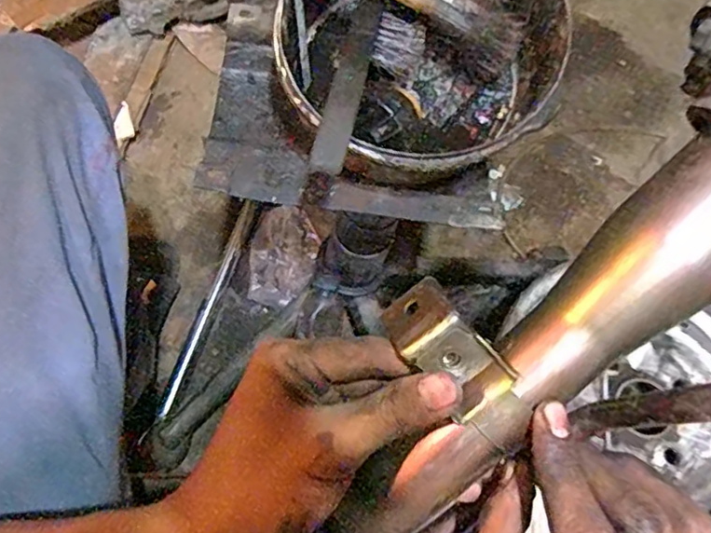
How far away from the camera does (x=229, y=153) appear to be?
45.0cm

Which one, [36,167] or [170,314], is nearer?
[36,167]

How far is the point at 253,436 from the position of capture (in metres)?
0.252

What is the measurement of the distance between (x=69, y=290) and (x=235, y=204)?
495 mm

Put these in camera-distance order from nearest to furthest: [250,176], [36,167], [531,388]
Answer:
[531,388]
[36,167]
[250,176]

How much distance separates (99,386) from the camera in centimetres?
40.4

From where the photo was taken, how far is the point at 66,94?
360mm

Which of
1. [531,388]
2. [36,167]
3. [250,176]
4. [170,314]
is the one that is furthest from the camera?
[170,314]

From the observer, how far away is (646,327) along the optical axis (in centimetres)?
24.4

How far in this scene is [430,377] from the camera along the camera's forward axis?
247 millimetres

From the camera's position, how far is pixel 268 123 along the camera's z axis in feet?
1.555

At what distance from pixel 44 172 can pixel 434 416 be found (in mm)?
280

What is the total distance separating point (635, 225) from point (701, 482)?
0.588 m

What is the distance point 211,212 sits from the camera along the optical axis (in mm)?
857

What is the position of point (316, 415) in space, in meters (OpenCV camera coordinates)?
(-0.018, 0.062, 0.250)

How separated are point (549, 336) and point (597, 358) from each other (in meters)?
0.018

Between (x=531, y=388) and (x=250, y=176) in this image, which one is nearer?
(x=531, y=388)

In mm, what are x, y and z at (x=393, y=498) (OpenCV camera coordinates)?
(14, 99, 263)

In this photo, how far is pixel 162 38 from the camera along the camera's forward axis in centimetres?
90.1

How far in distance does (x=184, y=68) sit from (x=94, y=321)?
0.641m

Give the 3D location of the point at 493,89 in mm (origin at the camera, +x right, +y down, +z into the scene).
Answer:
(103, -139, 481)

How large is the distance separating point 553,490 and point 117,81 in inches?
32.91
